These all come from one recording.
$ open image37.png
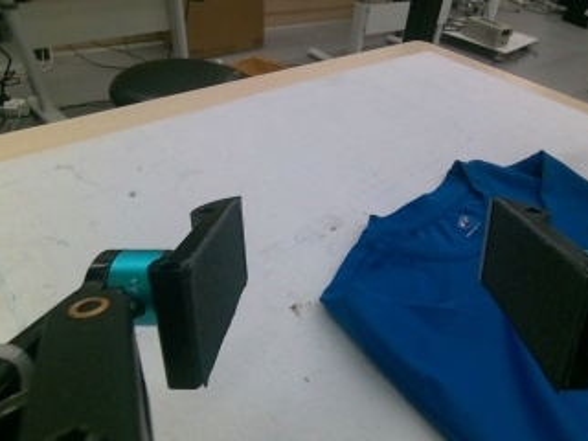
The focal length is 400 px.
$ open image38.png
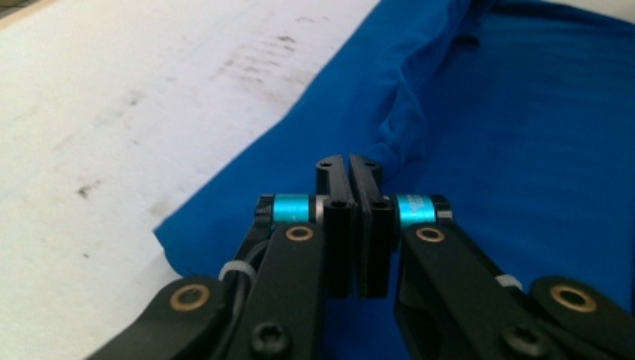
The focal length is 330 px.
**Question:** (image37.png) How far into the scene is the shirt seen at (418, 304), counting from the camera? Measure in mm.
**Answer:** 237 mm

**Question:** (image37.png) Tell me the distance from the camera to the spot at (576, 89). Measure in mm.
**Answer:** 2259 mm

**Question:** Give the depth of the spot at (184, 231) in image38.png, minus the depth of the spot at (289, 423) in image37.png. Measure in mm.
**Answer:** -24 mm

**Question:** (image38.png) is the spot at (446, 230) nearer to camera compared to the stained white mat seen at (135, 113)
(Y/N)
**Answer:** Y

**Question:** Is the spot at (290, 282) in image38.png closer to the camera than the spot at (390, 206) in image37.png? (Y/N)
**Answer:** Y

